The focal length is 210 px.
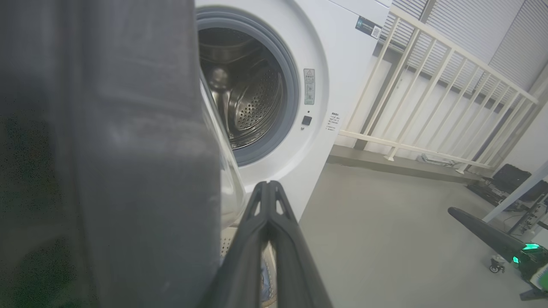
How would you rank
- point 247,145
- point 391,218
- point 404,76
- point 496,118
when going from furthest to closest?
point 496,118 > point 404,76 > point 391,218 > point 247,145

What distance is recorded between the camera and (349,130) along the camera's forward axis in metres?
1.67

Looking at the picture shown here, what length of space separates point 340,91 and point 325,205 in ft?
2.27

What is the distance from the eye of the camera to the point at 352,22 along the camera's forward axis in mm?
427

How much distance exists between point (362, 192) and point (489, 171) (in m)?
1.97

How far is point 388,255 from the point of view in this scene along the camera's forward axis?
872mm

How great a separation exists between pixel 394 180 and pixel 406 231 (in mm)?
684

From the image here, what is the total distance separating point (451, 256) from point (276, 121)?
1.10 metres

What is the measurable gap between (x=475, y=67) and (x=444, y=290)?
165.3 cm

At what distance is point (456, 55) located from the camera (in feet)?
4.78

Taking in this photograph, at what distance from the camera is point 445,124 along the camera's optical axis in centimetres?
176.5

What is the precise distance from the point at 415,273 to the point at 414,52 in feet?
4.55

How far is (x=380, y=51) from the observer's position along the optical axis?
1.34m

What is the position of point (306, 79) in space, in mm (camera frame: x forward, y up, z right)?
(487, 193, 73)

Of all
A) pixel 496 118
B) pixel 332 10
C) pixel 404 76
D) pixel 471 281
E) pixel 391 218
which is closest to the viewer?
pixel 332 10

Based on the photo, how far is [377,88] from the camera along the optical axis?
1554mm

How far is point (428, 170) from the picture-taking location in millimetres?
1827

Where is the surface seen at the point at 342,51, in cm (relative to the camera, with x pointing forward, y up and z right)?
(45.4, 24.3, 14.6)

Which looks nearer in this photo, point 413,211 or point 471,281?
point 471,281

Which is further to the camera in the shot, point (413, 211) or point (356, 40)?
point (413, 211)

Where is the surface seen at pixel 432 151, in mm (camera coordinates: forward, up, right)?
(1883, 108, 1423)

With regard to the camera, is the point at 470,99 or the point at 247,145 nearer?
the point at 247,145

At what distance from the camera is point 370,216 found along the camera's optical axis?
1096 mm
